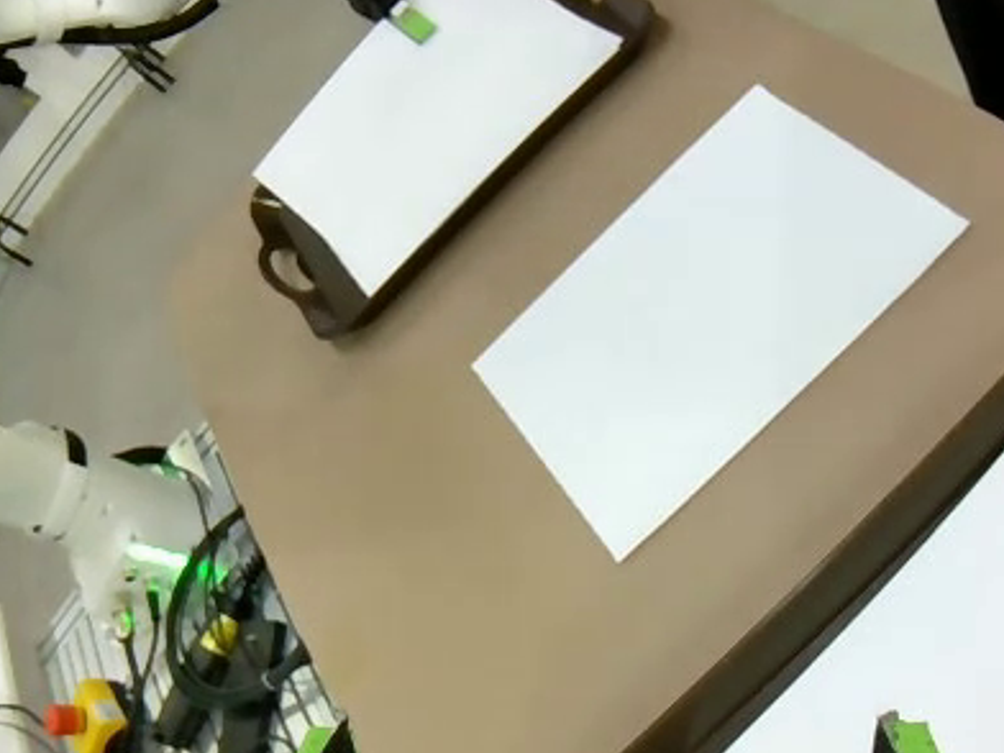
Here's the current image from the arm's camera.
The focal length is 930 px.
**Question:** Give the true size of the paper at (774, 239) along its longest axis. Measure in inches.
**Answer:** About 11.6 inches

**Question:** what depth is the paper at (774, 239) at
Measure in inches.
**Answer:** About 22.9 inches

